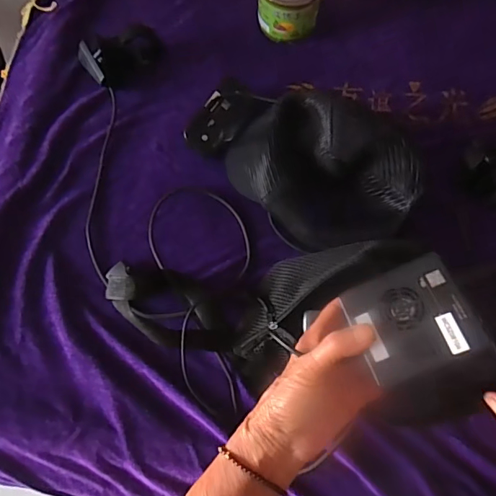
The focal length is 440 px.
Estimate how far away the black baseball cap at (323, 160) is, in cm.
50.2
